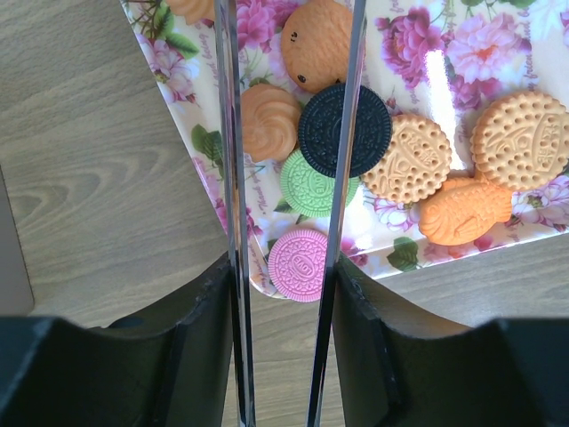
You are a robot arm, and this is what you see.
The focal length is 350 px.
Query: If you faced the camera, which of your ears, left or right, would be farther from the flowered tray seen at (443, 57)?
A: right B: left
Result: A: right
Query: After a top-bottom mirror of this image, would the part of the flowered tray seen at (443, 57) sit in the left or right half?
A: right B: left
Result: A: right
Query: Scanning this photo from top to bottom, which do you reach first, the black cookie seen at (321, 119) or the pink cookie seen at (297, 257)?
A: the pink cookie B: the black cookie
Result: B: the black cookie
Query: If you read the image row by row starting at the bottom edge, which of the black cookie seen at (321, 119) or the pink cookie seen at (297, 257) comes up first?
A: the black cookie B: the pink cookie
Result: B: the pink cookie
